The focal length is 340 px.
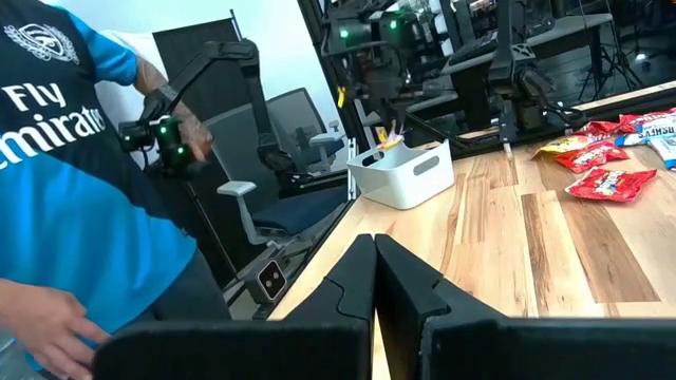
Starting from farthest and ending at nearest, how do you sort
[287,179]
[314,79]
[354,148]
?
1. [314,79]
2. [287,179]
3. [354,148]

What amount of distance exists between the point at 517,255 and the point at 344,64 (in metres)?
0.399

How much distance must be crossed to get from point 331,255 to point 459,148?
38.1 centimetres

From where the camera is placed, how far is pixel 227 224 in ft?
8.094

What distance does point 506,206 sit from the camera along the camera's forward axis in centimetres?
49.1

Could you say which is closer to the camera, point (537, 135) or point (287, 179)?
point (537, 135)

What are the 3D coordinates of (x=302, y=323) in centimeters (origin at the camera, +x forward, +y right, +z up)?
(3.6, -0.4, -1.4)

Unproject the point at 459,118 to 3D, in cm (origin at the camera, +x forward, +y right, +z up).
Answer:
(116.9, 39.4, 24.2)

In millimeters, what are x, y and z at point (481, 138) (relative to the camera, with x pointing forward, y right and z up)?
(753, 300, 112)

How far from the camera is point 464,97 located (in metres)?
1.121

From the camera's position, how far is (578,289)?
311 millimetres

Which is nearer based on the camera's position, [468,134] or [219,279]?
[468,134]

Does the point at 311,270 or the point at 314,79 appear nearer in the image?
the point at 311,270

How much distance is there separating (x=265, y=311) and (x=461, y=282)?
253mm

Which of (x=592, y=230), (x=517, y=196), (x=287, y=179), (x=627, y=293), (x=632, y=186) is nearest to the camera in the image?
(x=627, y=293)

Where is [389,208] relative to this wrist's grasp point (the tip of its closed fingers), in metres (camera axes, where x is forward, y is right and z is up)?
(0.523, 0.072, -0.016)

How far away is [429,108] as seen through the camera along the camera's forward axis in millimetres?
1156

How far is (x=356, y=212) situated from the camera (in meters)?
0.674

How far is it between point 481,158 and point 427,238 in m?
0.289

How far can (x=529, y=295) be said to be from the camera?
0.327m

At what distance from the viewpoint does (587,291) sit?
305 millimetres

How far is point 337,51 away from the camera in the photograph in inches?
21.99

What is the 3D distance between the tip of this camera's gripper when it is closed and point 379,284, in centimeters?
2.3

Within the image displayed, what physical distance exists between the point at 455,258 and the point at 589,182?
21.2cm

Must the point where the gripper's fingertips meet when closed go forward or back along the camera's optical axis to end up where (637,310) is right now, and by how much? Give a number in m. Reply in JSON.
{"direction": "forward", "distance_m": 0.162}

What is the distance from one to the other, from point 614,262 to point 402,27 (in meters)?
0.447

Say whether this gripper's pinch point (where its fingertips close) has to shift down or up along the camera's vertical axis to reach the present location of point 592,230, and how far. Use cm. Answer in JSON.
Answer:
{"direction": "down", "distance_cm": 2.7}
